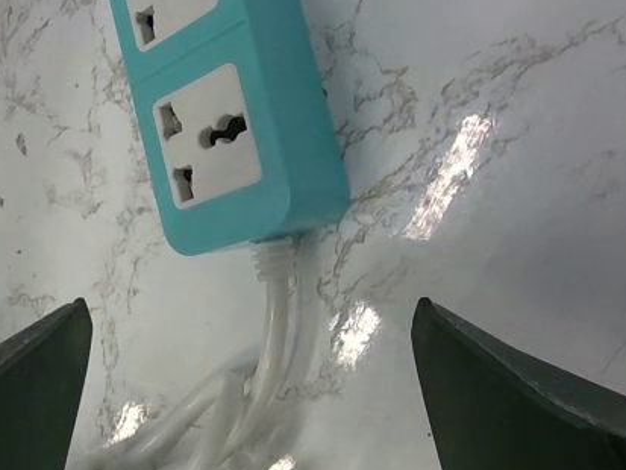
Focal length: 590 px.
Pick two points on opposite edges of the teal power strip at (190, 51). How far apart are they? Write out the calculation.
Physical span ≈ 5.6 cm
Endpoints: (127, 66), (305, 25)
Apparent span = √((305 - 127)² + (66 - 25)²) = 183 px
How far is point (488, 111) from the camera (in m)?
0.151
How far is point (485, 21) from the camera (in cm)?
14.9
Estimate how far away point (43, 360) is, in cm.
11.7
